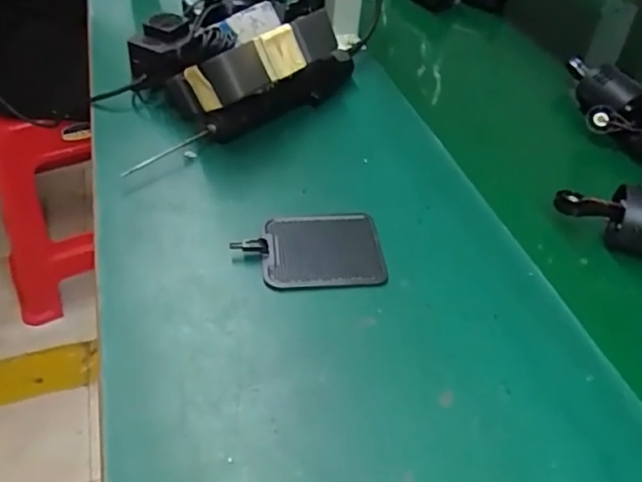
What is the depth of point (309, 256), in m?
0.47
